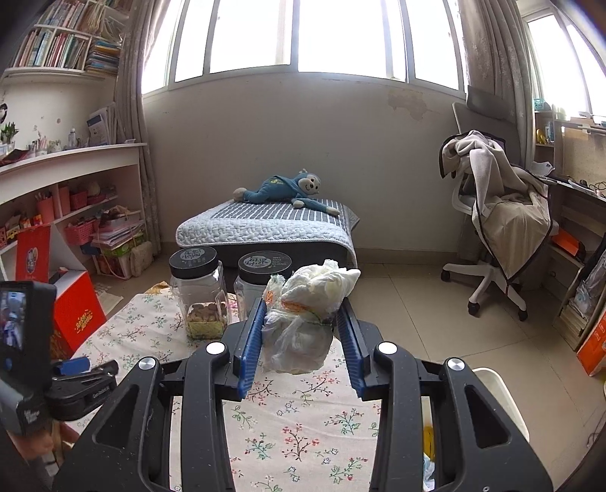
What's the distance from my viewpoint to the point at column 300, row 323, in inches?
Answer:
Roughly 4.0 in.
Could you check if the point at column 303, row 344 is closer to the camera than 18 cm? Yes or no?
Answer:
yes
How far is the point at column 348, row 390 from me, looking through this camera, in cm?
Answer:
31.4 cm.
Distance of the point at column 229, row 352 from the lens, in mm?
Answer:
I'd estimate 77 mm.
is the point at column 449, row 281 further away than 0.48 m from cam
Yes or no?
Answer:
yes
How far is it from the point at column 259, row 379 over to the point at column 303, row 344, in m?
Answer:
Somewhere around 0.298 m.
